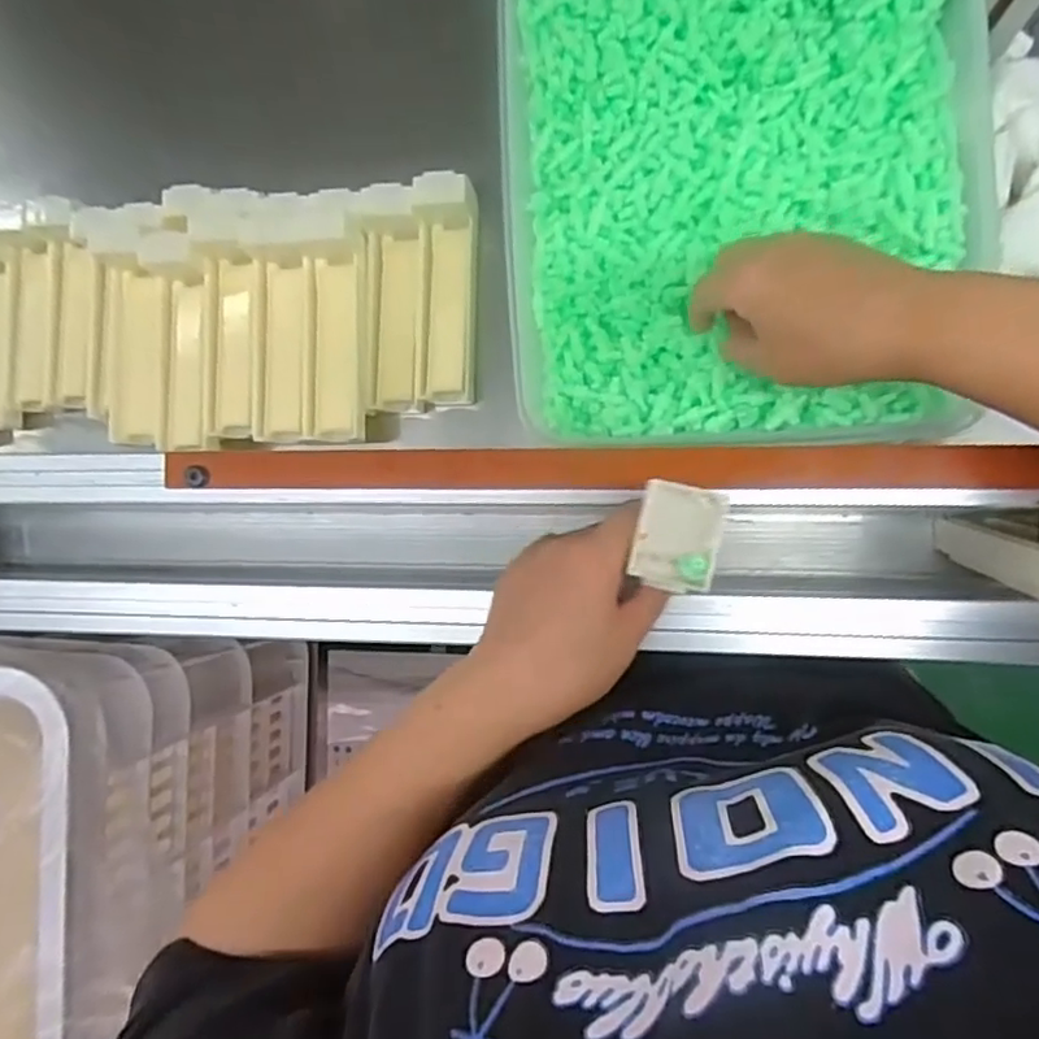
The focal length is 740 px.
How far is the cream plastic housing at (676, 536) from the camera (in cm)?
32.2
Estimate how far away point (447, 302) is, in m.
0.473
